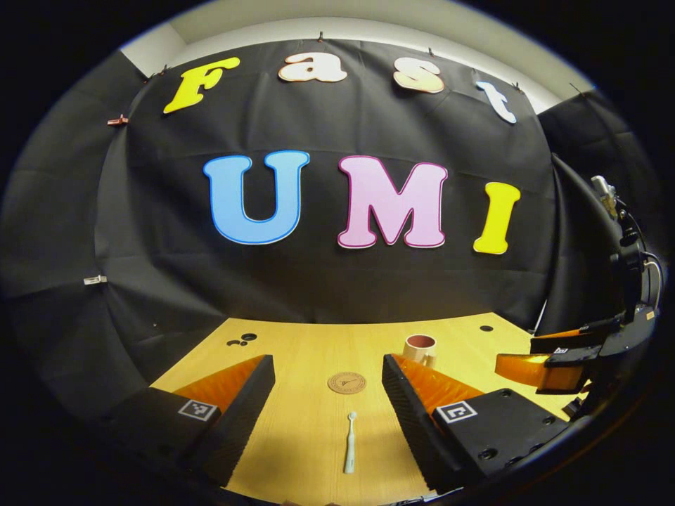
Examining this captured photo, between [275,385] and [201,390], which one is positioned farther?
[275,385]

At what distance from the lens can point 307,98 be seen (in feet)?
1.828

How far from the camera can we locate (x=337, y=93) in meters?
0.561

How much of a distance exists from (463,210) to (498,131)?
1.438 feet

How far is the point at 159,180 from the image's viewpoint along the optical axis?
0.542 meters

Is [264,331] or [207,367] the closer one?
[207,367]

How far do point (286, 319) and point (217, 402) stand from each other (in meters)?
0.659

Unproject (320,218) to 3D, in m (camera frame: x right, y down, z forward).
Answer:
(-0.047, -0.115, 0.643)

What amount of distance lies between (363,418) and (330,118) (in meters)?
0.861

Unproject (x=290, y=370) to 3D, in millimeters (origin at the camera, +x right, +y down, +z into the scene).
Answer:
(-108, 312, 452)

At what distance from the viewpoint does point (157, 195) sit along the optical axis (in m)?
0.547

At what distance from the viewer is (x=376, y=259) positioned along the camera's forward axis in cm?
68.6

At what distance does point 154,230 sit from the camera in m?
0.557

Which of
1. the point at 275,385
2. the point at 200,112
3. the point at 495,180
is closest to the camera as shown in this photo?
the point at 275,385

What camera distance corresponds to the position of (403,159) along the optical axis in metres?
0.625

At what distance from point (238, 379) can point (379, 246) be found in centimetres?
61.6

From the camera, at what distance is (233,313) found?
2.253 ft

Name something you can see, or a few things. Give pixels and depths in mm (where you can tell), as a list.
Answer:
- coaster [347, 383]: 415 mm
- toothbrush [350, 443]
